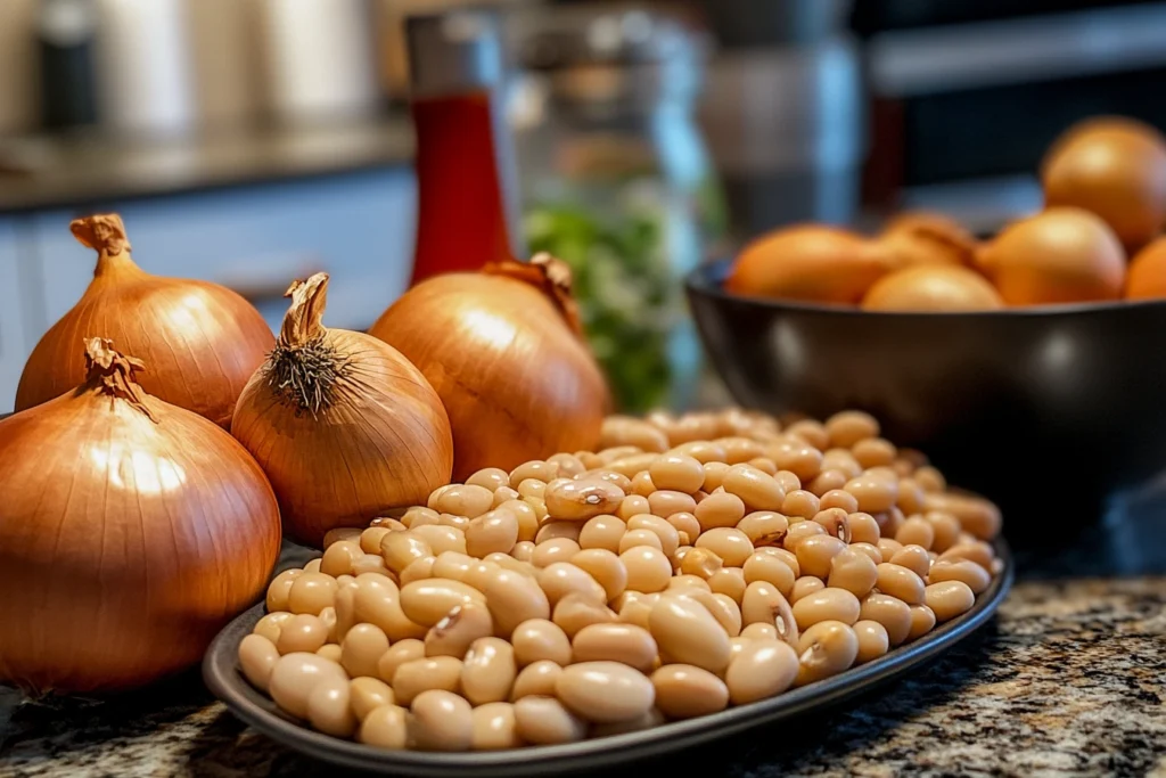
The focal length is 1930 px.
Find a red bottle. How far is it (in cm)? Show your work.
Pixel: (462, 146)
Endpoints: (454, 13), (467, 270)
Size in the image = √((467 − 454)² + (270 − 13)²) = 257 px
True size ≈ 10.2 cm
Distance from the camera = focal length × true size / size in the image = 1930 × 10.2 / 257 = 76.6 cm
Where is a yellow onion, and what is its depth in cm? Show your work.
Pixel: (341, 423)
Endpoints: (287, 294), (385, 512)
Size in the image = √((385 − 287)² + (512 − 294)²) = 239 px
True size ≈ 7.2 cm
Distance from the camera = focal length × true size / size in the image = 1930 × 7.2 / 239 = 58.1 cm
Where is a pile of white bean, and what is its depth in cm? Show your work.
Pixel: (624, 584)
Endpoints: (239, 661), (998, 515)
Size in the image = √((998 − 239)² + (661 − 515)²) = 773 px
True size ≈ 22.2 cm
Distance from the camera = focal length × true size / size in the image = 1930 × 22.2 / 773 = 55.4 cm
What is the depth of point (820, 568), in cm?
57.2
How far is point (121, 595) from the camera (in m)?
0.551
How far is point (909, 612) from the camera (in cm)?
56.8
